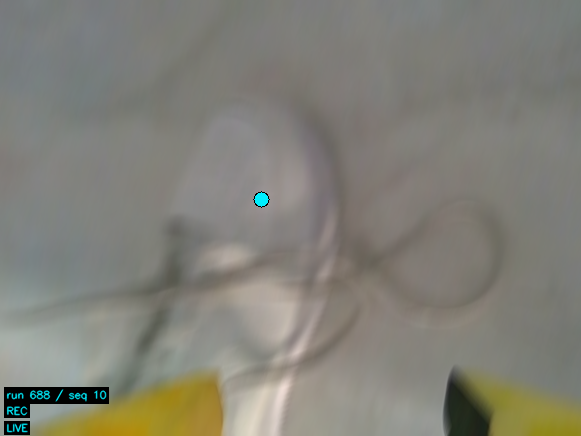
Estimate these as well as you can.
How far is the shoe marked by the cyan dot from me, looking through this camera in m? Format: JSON {"estimate_m": 0.225}
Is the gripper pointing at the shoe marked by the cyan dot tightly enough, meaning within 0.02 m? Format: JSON {"estimate": false}
